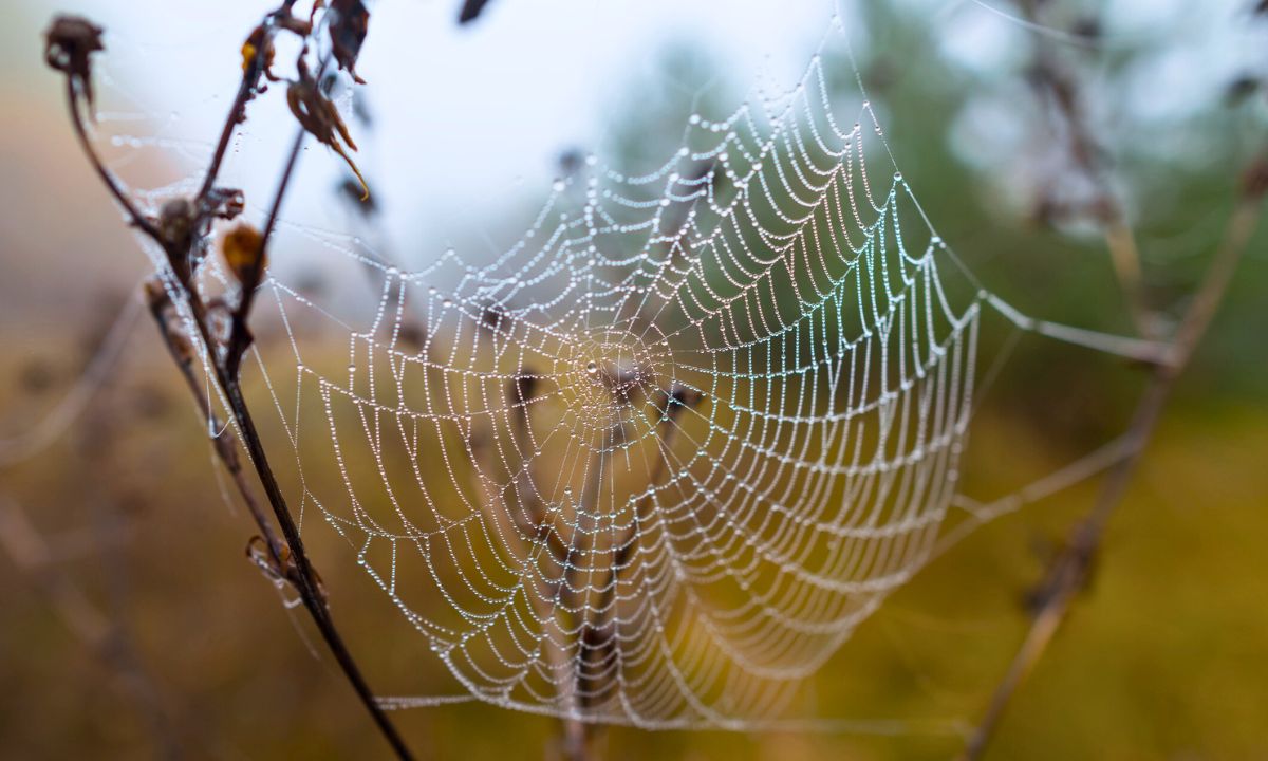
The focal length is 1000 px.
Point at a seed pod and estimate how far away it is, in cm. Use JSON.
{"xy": [74, 51], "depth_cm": 32.8}
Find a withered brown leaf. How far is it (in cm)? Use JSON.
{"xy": [322, 121], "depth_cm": 31.8}
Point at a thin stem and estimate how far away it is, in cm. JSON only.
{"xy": [101, 166], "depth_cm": 31.2}
